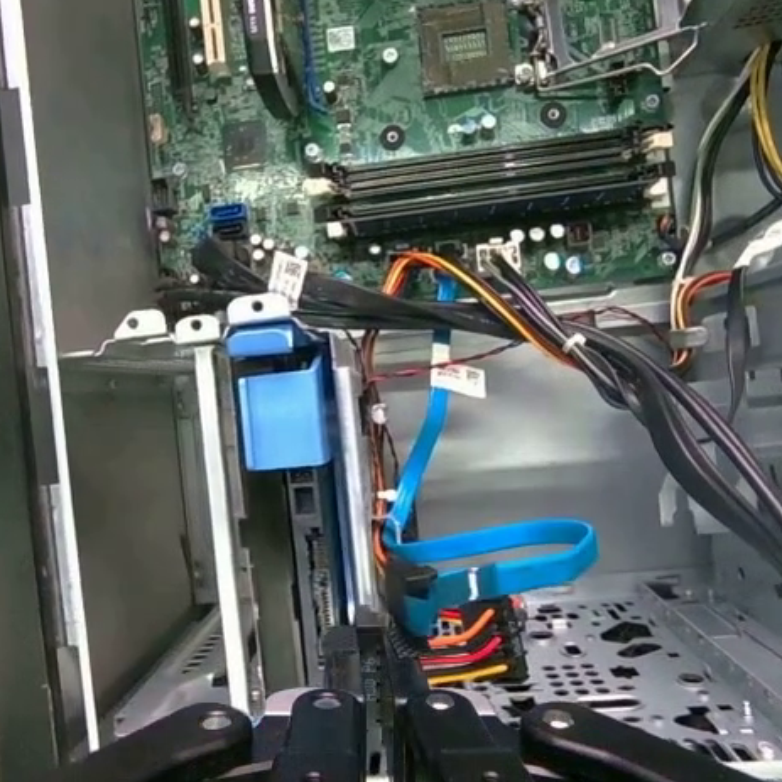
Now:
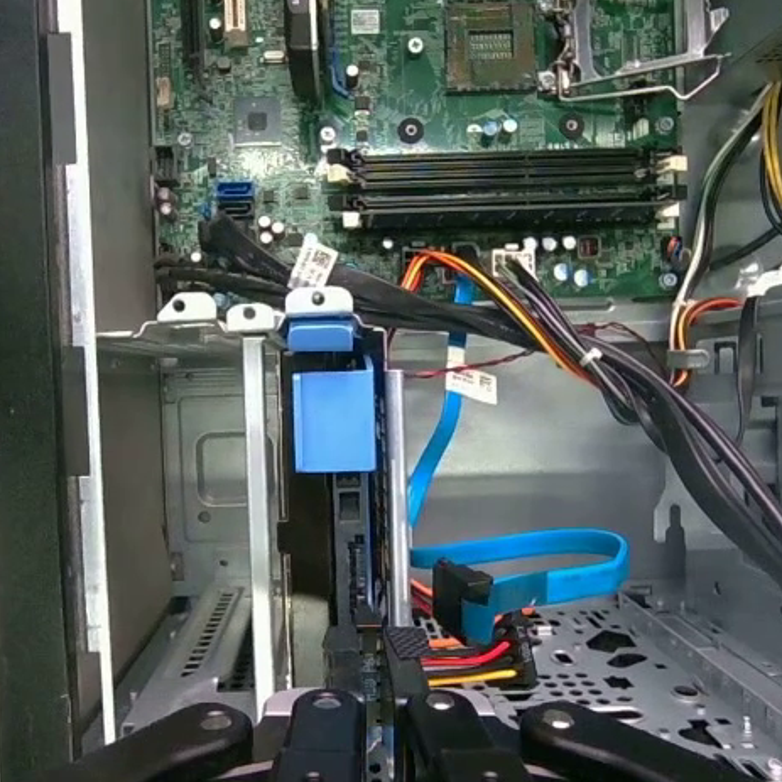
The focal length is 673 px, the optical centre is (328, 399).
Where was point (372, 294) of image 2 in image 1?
[348, 299]
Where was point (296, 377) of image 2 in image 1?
[241, 381]
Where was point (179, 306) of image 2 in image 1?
[133, 323]
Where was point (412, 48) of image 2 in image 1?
[387, 58]
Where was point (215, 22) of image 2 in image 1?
[198, 58]
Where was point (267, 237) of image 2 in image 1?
[259, 254]
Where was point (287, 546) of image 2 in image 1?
[249, 542]
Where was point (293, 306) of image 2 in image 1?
[234, 315]
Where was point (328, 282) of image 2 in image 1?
[302, 291]
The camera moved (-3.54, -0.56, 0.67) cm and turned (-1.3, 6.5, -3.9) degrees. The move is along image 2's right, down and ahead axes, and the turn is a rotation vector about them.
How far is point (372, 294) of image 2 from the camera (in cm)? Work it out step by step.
Match in image 1: (348, 299)
Lens distortion: small
Corrected for the turn = (348, 299) rotated by (1.3, -6.5, 3.9) degrees = (279, 282)
Shift in x = 279 - 372 = -93 px
Pixels from centre = 279 - 328 = -49 px
Depth = (focal length × move right - pixels from centre × move ahead) / shift = (673 × (-3.54) - (-49) × 0.67) / (-93) = (-2382.42 - (-32.83)) / (-93) = -2349.59 / (-93) = 25.3 cm
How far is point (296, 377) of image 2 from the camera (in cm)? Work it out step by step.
Match in image 1: (241, 381)
Lens distortion: small
Corrected for the turn = (241, 381) rotated by (1.3, -6.5, 3.9) degrees = (164, 357)
Shift in x = 164 - 296 = -132 px
Pixels from centre = 164 - 328 = -164 px
Depth = (focal length × move right - pixels from centre × move ahead) / shift = (673 × (-3.54) - (-164) × 0.67) / (-132) = (-2382.42 - (-109.88)) / (-132) = -2272.54 / (-132) = 17.2 cm
